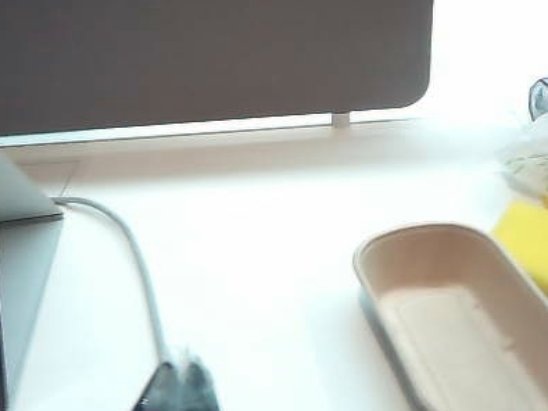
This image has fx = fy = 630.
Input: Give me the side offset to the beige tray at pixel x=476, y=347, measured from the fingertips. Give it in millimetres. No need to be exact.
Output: 176mm right.
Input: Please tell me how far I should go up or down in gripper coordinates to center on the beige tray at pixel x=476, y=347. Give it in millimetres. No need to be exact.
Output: 289mm down.
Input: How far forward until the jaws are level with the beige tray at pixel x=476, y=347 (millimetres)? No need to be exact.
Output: About 247mm.
